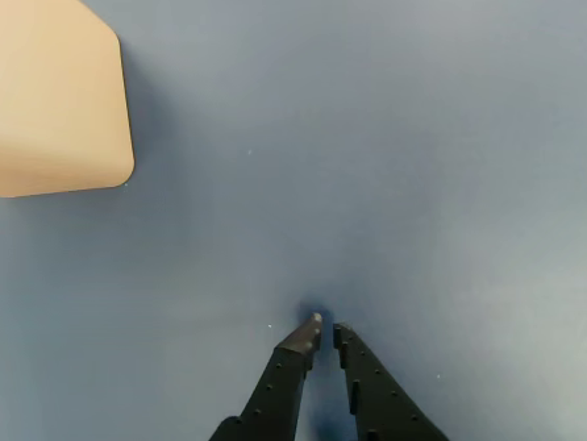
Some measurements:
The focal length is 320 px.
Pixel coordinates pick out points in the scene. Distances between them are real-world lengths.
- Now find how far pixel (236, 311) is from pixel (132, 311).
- 5.1 cm
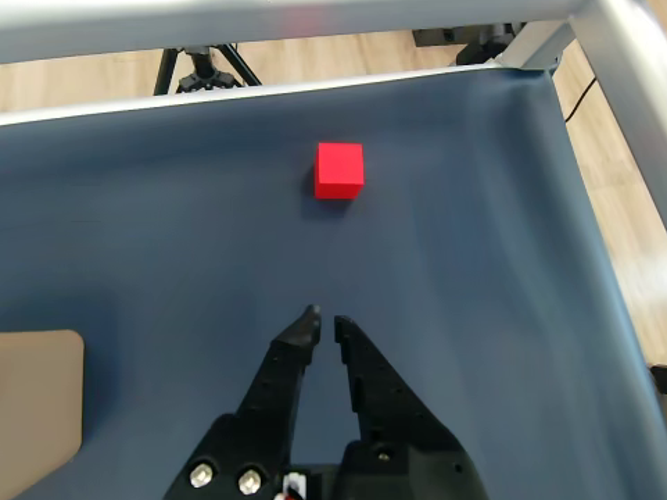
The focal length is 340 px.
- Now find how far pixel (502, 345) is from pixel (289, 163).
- 20.7 cm
